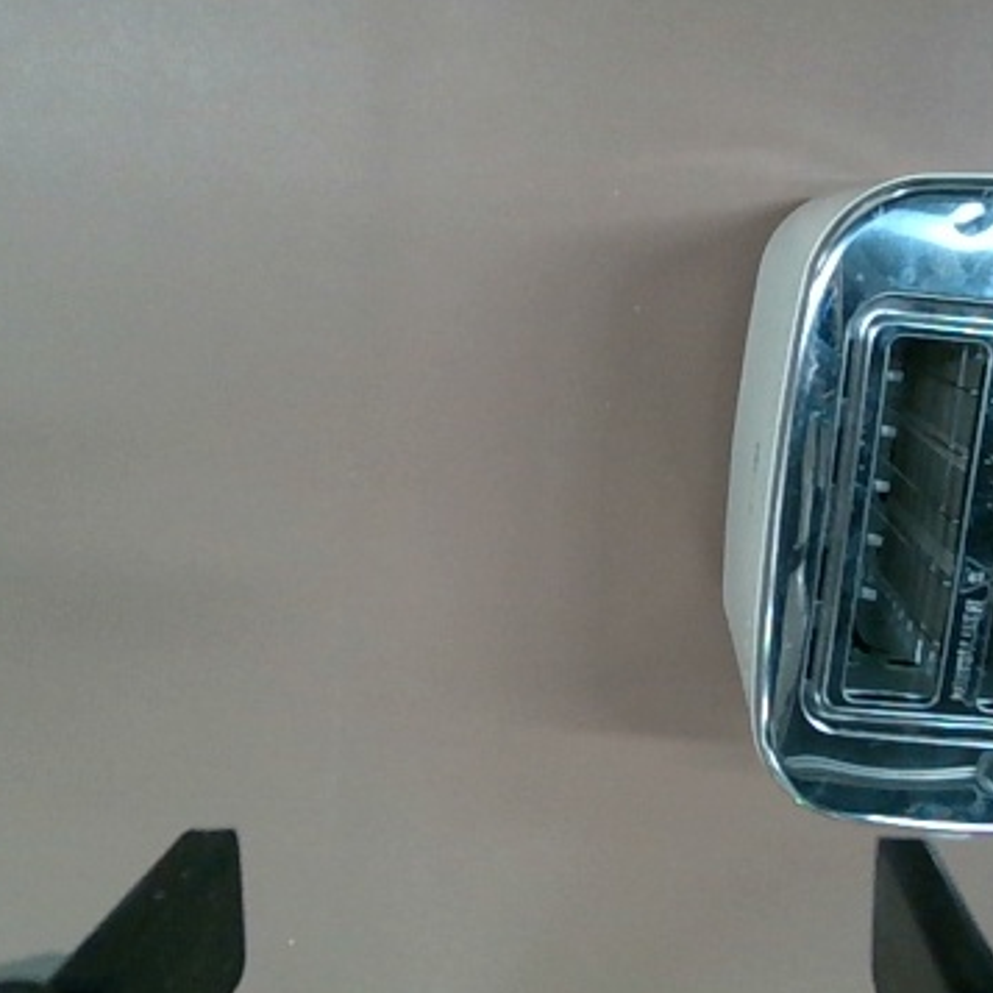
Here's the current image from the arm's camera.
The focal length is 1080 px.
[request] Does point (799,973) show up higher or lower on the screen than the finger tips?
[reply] lower
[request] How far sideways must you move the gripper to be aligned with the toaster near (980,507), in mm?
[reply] 136 millimetres to the right
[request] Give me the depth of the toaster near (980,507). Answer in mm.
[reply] approx. 386 millimetres
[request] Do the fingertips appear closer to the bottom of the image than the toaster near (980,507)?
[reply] yes
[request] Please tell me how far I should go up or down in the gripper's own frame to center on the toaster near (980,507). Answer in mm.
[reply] 20 millimetres up
